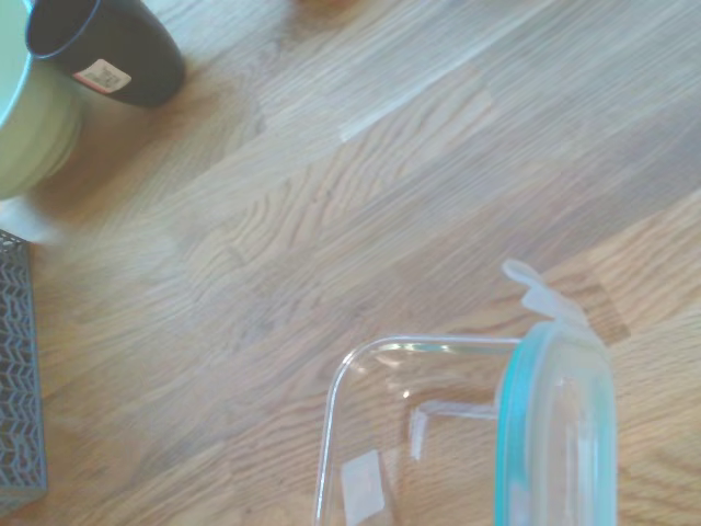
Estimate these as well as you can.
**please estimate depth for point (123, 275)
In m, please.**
0.52 metres

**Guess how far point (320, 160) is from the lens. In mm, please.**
457 millimetres

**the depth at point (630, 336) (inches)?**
13 inches

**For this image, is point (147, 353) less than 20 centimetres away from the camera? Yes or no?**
no

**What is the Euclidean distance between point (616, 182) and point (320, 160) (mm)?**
197 millimetres

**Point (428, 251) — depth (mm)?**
394 millimetres

